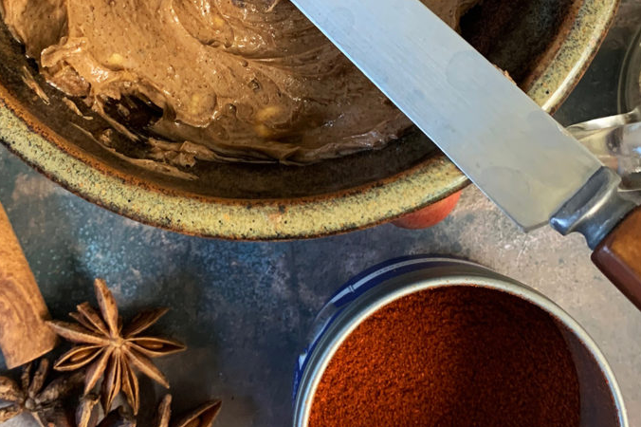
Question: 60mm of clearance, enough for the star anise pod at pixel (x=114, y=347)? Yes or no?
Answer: yes

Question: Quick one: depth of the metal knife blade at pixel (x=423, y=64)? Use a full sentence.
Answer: Measured from the camera, the metal knife blade at pixel (x=423, y=64) is 209mm away.

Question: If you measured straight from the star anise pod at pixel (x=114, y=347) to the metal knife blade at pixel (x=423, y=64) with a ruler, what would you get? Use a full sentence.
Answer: The Euclidean distance from the star anise pod at pixel (x=114, y=347) to the metal knife blade at pixel (x=423, y=64) measures 119mm.

